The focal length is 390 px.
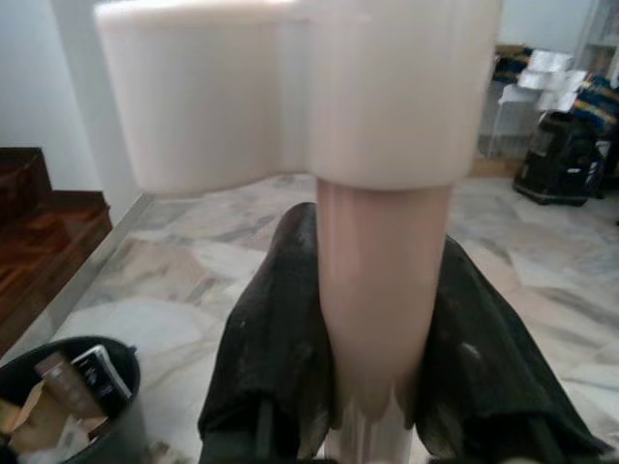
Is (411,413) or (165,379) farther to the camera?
(165,379)

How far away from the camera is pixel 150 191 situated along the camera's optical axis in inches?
2.68

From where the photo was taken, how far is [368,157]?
0.056m

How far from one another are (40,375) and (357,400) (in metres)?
0.841

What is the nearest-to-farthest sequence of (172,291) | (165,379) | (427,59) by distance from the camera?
1. (427,59)
2. (165,379)
3. (172,291)

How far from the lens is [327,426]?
6.3 centimetres

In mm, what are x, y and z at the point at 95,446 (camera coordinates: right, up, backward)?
(-316, -321, -562)

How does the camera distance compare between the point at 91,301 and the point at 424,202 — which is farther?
the point at 91,301

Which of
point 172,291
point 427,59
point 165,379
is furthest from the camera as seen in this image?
point 172,291

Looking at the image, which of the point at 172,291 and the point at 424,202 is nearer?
the point at 424,202

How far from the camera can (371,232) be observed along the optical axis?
6.0 cm

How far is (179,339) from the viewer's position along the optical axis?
3.420 feet

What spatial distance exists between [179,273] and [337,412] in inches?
51.98

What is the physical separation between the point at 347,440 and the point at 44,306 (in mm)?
1200

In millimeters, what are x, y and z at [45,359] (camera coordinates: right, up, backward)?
(-483, -241, -699)

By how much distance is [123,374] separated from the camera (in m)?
0.727

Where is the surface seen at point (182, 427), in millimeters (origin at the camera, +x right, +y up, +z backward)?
(-279, -435, -833)

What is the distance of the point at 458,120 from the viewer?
0.056 meters

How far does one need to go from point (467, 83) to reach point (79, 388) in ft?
2.772

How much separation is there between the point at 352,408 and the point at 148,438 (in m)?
0.927

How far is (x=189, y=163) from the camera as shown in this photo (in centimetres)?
6.2

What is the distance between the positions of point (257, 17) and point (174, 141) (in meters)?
0.022

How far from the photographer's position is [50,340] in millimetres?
1035
